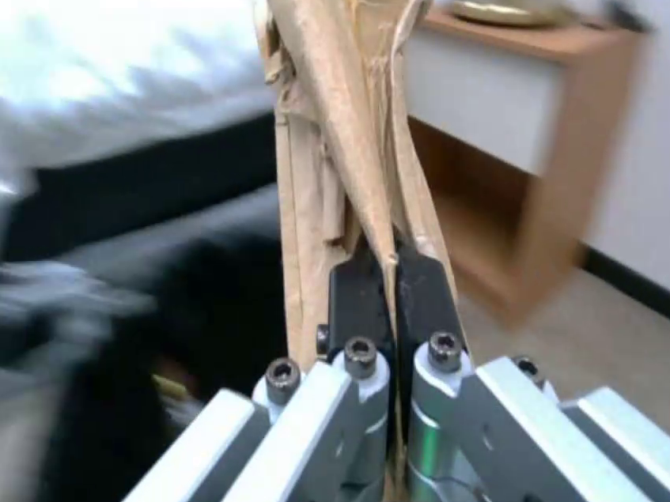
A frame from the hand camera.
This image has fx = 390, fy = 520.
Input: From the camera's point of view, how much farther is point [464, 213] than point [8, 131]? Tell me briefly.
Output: 49.9 centimeters more distance.
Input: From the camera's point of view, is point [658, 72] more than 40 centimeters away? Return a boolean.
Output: True
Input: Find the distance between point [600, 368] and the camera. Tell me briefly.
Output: Somewhere near 75.9 centimeters.
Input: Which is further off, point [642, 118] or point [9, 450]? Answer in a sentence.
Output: Point [642, 118] lies farther out.
